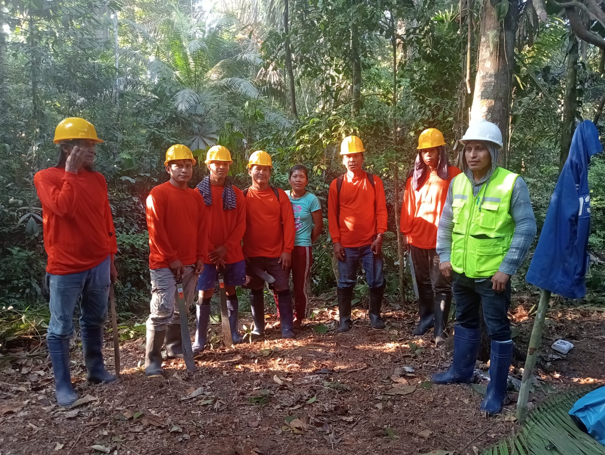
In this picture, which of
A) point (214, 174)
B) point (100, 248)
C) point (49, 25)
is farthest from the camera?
point (49, 25)

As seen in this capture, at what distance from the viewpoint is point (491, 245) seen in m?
3.11

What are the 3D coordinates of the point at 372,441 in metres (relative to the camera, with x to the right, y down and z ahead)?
(0.49, 1.50, 2.95)

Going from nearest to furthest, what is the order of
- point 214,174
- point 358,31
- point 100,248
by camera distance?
point 100,248 → point 214,174 → point 358,31

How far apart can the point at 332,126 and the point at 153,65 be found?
11607mm

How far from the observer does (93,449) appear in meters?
2.79

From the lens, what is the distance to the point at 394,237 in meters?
6.97

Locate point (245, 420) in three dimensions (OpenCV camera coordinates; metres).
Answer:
(-0.43, 1.46, 3.18)

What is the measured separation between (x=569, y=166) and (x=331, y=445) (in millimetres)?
2480

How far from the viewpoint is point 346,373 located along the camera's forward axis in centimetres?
397

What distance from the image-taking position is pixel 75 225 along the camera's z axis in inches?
130

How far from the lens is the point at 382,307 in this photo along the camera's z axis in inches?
234

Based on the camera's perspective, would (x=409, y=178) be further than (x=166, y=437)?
Yes

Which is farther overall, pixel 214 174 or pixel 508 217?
pixel 214 174

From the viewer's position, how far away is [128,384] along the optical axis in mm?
3668

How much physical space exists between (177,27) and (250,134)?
6727 millimetres

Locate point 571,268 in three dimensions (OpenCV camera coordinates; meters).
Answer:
(1.76, 0.27, 2.75)

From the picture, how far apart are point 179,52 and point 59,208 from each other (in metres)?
11.9

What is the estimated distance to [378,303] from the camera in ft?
16.8

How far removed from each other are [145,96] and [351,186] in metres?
8.60

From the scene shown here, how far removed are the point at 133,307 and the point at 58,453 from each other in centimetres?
534

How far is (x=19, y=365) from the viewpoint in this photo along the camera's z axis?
13.8 feet
